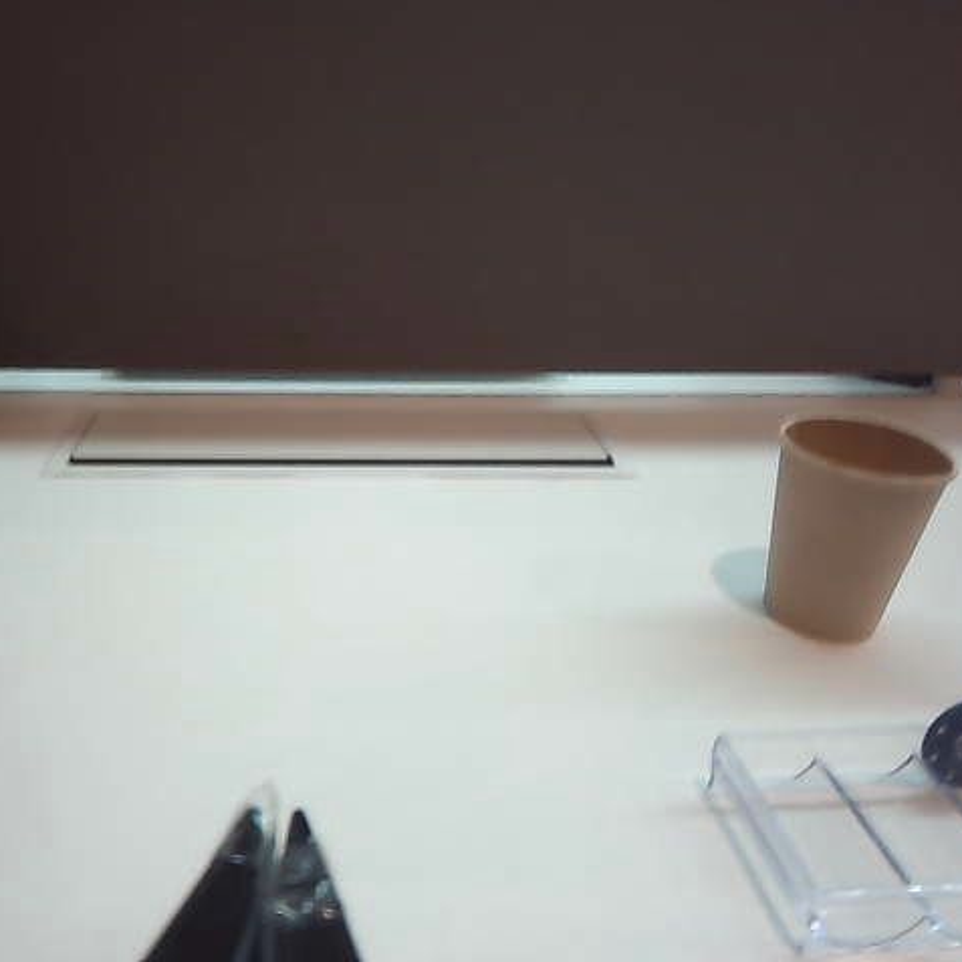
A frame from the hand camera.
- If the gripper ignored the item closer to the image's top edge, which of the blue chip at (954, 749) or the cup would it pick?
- the blue chip
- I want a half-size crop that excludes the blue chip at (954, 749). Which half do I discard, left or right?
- right
